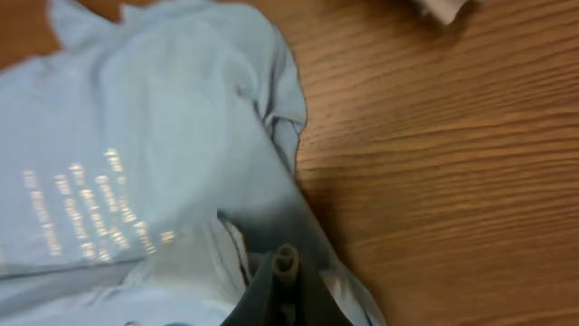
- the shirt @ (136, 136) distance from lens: 26.7cm.
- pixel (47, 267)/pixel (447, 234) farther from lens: Pixel (47, 267).
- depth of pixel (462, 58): 23.6cm.
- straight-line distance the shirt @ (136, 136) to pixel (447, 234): 28.6cm.
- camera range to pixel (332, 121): 24.9cm.
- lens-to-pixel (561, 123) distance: 23.1cm.
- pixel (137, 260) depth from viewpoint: 27.4cm.
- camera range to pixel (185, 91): 25.7cm.
